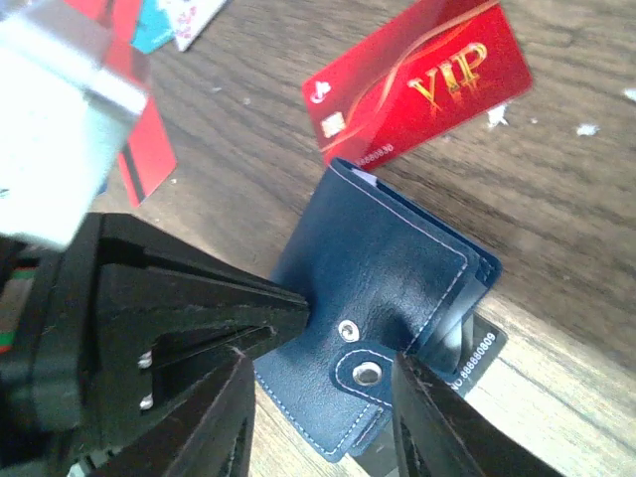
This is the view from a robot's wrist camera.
- What is the forward (approach-axis) distance from the jaw tips to the card holder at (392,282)? Reply in plain English.
- Looks like 1.8 in.
- what's the side-to-side gap from the fingers to the red VIP card at (442,64)
Reply in plain English.
- Should be 1.8 in right.
- how far is the red VIP card at (442,64) in front of gripper along the direction its pointing
Reply in plain English.
- 3.5 in forward.
- The card holder is on the left or the right of the end effector? Reply in plain English.
- Right!
